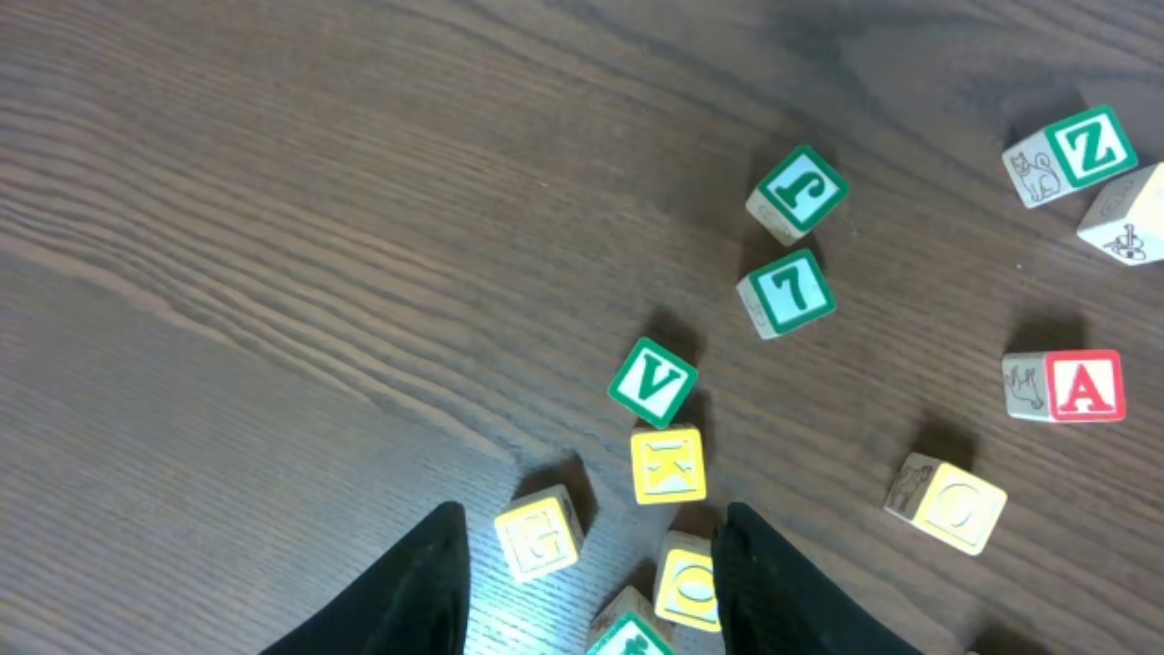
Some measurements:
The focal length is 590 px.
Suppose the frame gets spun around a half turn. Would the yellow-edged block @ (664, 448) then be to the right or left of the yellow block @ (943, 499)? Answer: right
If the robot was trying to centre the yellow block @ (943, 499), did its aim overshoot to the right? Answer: no
